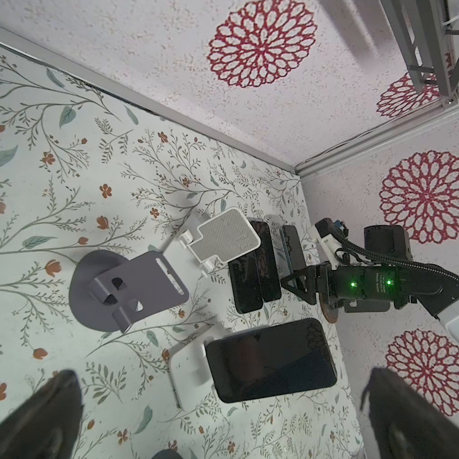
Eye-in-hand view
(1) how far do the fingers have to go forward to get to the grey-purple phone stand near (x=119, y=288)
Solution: 6.9 inches
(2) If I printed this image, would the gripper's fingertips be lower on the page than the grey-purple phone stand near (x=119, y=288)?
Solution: yes
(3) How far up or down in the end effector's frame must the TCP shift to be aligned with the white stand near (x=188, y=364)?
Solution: down by 9.9 inches
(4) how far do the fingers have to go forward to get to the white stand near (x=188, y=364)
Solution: 8.1 inches
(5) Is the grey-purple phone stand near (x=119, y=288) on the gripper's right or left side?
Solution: left
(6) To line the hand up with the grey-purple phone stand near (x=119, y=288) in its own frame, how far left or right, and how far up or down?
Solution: left by 4.1 inches, then down by 4.3 inches
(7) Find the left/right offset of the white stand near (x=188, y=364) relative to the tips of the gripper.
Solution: left by 1.8 inches
